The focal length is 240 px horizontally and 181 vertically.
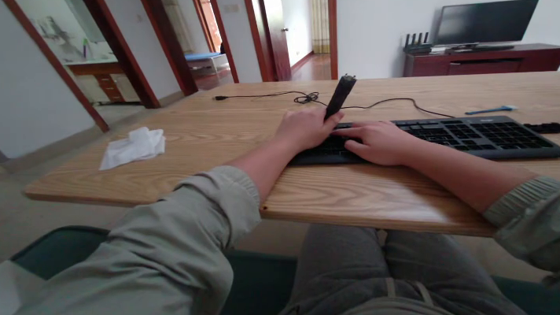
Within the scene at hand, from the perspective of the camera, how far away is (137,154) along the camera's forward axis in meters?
0.489

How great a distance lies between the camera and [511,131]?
37.8 cm

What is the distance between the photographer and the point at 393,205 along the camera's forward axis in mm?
300

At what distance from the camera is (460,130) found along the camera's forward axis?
1.306ft

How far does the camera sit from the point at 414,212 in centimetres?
29.0

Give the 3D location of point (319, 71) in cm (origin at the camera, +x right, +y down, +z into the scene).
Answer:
(102.3, -291.4, 579.5)

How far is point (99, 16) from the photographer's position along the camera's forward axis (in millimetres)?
2128

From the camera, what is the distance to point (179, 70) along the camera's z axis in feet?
9.874

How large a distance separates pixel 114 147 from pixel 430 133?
0.618 meters

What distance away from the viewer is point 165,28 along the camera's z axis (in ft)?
8.619

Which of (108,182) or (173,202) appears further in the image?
(108,182)

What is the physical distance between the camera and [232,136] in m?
0.515

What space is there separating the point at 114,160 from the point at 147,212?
0.322m

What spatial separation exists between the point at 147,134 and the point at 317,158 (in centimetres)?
39.0

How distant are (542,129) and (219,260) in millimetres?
567

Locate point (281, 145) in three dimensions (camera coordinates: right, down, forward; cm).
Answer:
(0.3, -2.5, 35.5)

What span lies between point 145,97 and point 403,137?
3.175 m

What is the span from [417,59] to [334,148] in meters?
2.245

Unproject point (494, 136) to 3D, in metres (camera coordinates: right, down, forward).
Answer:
(0.353, -0.045, 0.373)
